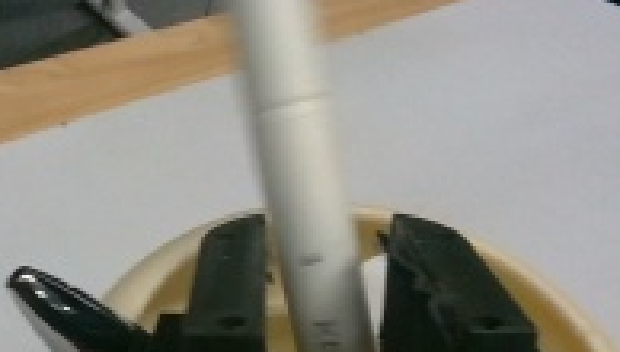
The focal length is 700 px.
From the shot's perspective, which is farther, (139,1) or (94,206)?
(139,1)

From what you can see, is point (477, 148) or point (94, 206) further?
point (477, 148)

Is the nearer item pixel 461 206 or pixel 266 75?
pixel 266 75

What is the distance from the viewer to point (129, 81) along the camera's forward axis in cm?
40.3

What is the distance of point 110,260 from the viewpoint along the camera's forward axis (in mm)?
256

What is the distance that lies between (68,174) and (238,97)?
0.105m

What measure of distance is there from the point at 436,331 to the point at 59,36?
1.820 metres

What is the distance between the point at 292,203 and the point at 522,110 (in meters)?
0.318

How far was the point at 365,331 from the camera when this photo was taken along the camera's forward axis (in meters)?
0.104

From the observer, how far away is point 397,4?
0.538 m

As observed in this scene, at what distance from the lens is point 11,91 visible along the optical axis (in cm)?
38.0

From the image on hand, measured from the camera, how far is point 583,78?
17.09 inches

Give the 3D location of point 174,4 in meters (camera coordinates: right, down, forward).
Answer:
(-0.386, -0.476, 1.989)

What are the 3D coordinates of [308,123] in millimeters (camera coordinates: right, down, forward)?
(0, -7, 101)

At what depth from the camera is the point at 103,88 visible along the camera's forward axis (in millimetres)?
395

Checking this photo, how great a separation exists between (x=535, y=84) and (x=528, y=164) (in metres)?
0.087

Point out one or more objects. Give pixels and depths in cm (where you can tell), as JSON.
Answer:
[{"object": "silver clip", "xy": [68, 318]}, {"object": "white pen", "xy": [305, 190], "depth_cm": 10.1}]

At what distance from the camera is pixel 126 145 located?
31.7cm
